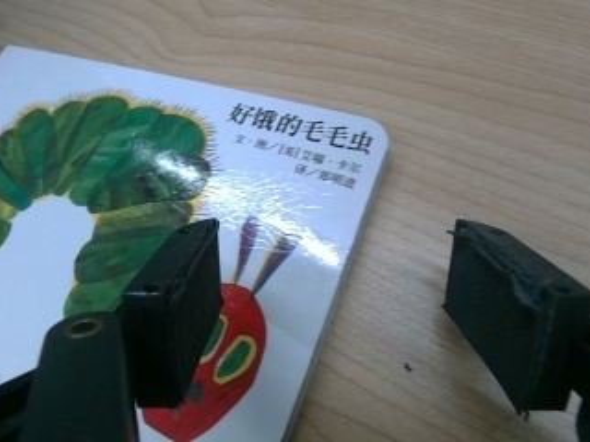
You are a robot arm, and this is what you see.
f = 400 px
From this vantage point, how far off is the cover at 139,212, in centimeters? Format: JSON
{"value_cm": 14}
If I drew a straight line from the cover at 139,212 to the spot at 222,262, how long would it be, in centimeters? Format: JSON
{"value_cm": 4}
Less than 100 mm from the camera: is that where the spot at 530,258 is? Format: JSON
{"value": true}
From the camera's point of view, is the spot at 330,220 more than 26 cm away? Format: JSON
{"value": false}
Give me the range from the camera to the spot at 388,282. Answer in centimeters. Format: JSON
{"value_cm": 12}
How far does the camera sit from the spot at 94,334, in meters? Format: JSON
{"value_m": 0.06}
